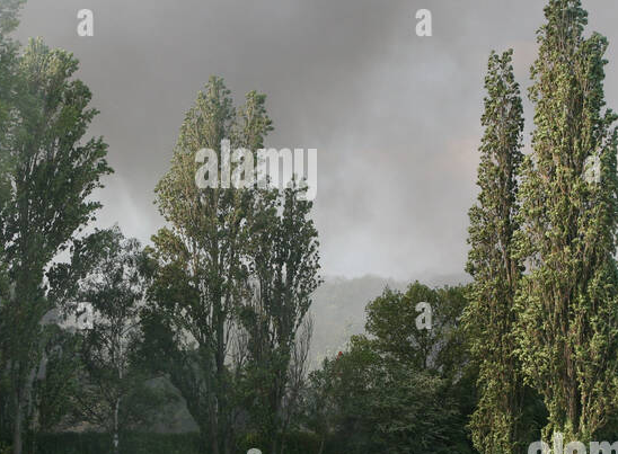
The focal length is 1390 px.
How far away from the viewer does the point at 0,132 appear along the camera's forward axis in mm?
71115

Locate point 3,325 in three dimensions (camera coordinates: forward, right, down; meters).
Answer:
(73.07, -16.20, 5.21)

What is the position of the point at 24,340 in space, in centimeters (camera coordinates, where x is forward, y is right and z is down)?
(7287, -1507, 603)

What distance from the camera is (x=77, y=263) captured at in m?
76.8

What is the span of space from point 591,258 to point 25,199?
30.9 metres

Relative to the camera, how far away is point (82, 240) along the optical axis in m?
77.1

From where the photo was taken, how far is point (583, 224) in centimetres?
7657

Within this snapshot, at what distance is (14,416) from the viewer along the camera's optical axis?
73.0 meters

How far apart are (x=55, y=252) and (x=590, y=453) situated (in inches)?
1204

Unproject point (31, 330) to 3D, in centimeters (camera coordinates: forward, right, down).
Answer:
(7300, -1474, 550)

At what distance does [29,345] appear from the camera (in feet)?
239

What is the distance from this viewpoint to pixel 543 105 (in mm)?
80053

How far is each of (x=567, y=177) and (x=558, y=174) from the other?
710 millimetres

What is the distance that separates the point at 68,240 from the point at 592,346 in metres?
28.9

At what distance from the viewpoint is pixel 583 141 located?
77.6 metres

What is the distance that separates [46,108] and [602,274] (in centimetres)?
3176

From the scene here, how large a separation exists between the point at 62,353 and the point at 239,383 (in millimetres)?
10393

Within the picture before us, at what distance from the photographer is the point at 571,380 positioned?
76252 millimetres
